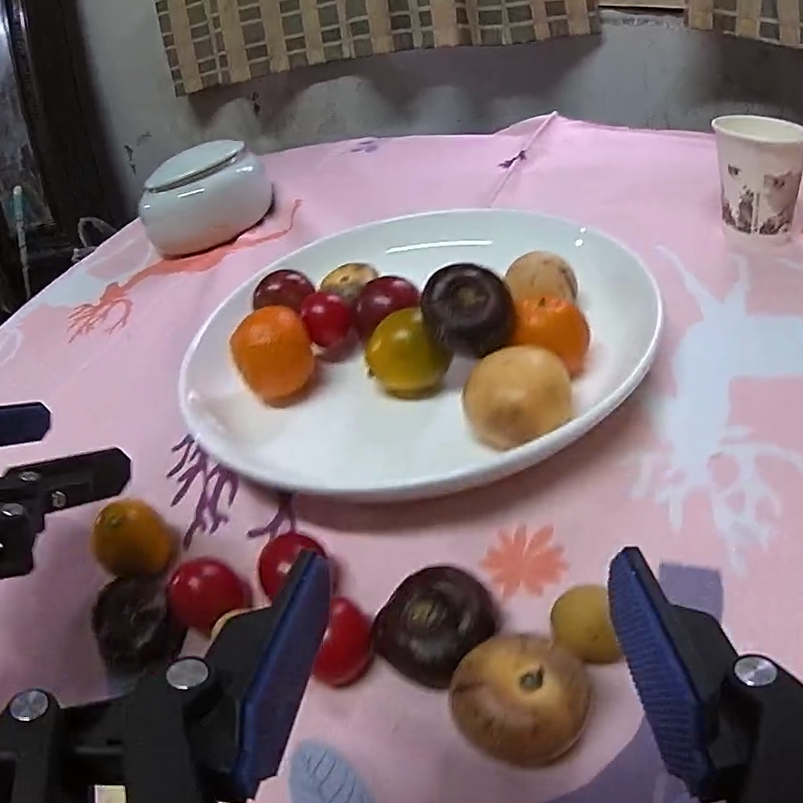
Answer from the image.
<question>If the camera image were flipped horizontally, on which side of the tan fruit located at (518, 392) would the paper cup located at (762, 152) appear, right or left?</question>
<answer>left</answer>
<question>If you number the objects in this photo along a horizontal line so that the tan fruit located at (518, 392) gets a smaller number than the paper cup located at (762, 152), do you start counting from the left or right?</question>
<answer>left</answer>
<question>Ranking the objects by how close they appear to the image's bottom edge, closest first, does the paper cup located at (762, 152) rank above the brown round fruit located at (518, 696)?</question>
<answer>no</answer>
